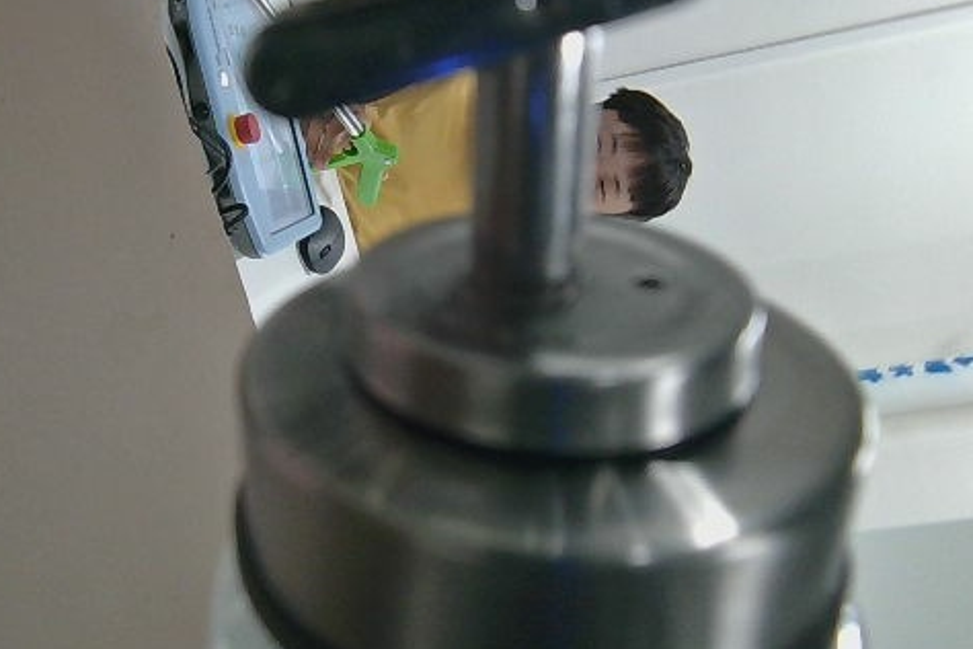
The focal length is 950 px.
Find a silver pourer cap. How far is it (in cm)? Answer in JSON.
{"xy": [614, 584], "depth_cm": 13.9}
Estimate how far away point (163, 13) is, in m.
0.612
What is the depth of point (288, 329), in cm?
18.9
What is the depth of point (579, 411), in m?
0.148
